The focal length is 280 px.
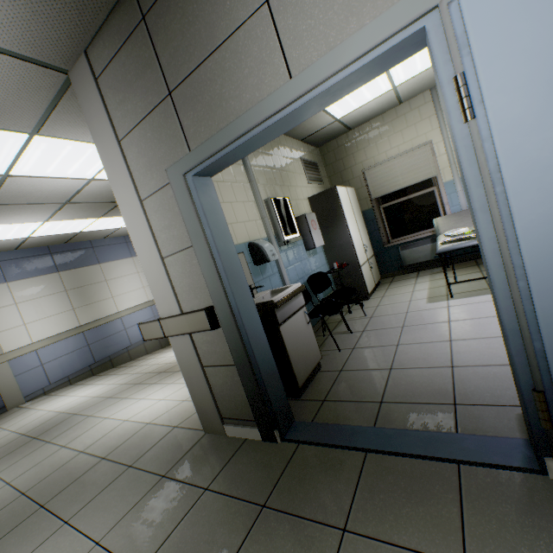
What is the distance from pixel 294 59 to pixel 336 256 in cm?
392

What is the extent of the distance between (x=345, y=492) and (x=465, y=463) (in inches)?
25.9

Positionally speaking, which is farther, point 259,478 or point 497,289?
point 259,478

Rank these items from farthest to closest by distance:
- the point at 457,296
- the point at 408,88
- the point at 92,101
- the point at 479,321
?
the point at 408,88 > the point at 457,296 > the point at 479,321 > the point at 92,101

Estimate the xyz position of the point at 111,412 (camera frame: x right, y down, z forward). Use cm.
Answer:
(-230, 189, 384)

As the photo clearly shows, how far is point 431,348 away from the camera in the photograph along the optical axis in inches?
107

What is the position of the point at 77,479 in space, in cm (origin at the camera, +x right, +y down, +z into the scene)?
(-180, 184, 250)

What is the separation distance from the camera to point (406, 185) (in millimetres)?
5602

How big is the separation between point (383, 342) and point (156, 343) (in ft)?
24.7

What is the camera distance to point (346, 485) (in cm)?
158

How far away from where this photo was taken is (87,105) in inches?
88.4

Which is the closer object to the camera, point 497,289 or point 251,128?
point 497,289

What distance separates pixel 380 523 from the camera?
4.35 ft

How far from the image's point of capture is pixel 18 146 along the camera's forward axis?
9.60 ft

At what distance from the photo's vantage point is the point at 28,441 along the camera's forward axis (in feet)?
12.3

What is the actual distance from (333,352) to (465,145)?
2667mm

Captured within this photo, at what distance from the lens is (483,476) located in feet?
4.54

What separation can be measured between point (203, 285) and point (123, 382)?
15.1 feet

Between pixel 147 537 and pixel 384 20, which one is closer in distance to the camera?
pixel 384 20

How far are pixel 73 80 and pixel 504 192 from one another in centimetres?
309

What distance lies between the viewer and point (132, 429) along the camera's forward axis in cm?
312

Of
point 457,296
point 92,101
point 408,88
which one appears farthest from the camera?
point 408,88

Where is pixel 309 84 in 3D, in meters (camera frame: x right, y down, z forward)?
(0.16, -0.95, 1.37)
